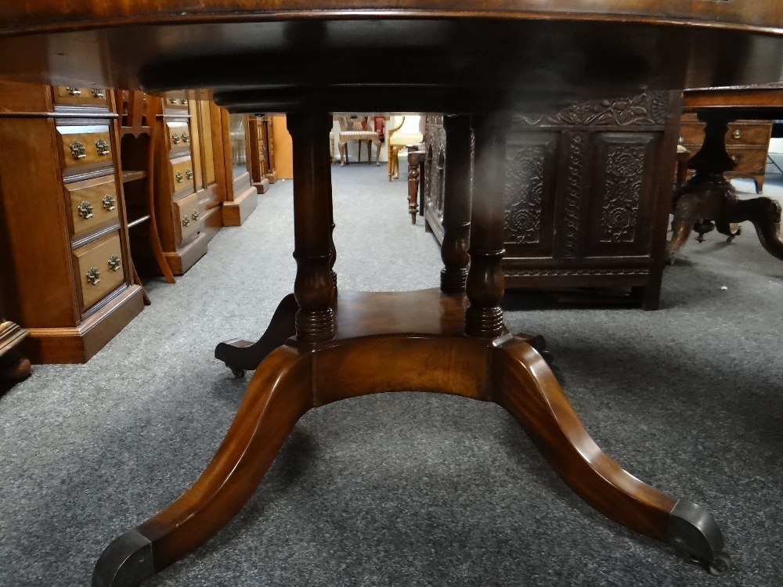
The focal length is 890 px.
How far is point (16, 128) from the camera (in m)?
1.848
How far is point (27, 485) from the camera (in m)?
1.420
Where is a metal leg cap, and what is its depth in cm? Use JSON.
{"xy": [698, 535], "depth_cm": 121.1}
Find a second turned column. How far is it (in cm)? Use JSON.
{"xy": [313, 227], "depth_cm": 137.0}
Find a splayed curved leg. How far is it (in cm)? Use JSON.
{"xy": [592, 462], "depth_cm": 129.3}
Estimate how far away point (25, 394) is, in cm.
177.0
